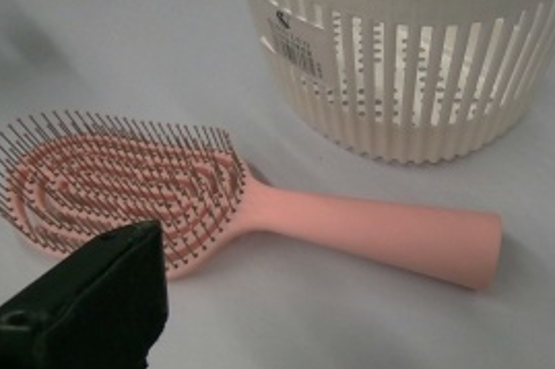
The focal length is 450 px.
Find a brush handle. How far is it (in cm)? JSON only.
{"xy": [438, 242], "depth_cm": 17.0}
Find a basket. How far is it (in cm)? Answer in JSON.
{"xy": [411, 40], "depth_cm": 15.2}
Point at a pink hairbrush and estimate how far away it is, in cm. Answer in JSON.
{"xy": [89, 172], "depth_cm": 21.6}
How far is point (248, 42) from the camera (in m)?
0.281
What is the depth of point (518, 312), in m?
0.176
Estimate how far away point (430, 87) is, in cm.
16.9
